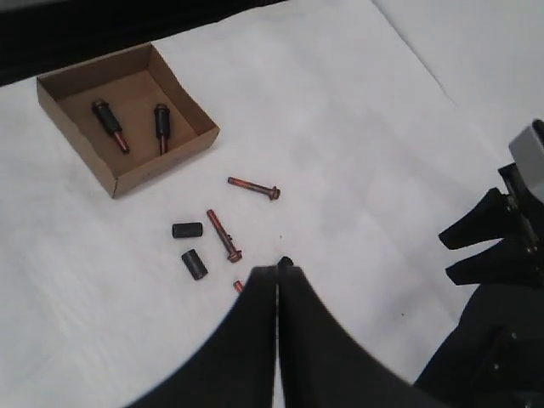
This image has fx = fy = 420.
The spot at (409, 316) or the spot at (81, 203), farther from camera?
The spot at (409, 316)

Give the depth of the cardboard box seen at (162, 167) relative to the camera. (Unit: m)
About 0.493 metres

From the spot at (174, 246), how far is the cardboard box seen at (162, 167)? (Unit: m)
About 0.093 metres

